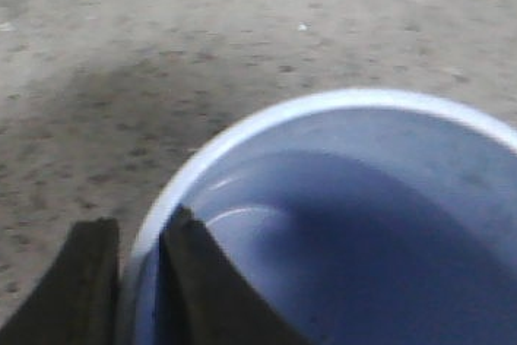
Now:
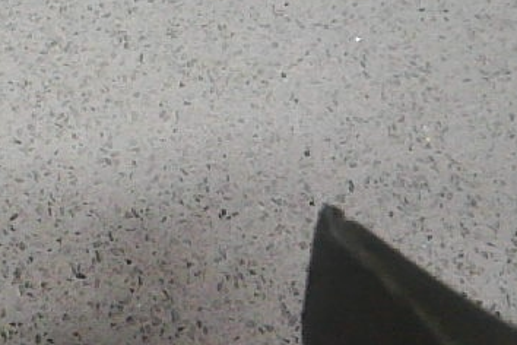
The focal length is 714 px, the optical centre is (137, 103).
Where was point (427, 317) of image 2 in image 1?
on the gripper
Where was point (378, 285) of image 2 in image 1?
on the gripper
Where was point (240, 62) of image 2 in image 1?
out of view
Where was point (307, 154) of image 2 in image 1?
out of view
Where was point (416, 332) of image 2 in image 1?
on the gripper
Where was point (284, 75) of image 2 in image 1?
out of view
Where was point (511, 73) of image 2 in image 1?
out of view
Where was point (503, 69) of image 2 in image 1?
out of view
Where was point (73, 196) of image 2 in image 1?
out of view
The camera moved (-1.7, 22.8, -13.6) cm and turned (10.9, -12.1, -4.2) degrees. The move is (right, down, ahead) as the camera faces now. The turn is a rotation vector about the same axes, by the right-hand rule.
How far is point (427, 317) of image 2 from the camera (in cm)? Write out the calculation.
Same point in image 1: it moves with the camera, so can't triangulate
Depth by eye ≈ 8.2 cm
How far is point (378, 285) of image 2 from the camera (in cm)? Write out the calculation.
Same point in image 1: it moves with the camera, so can't triangulate
Depth by eye ≈ 9.2 cm
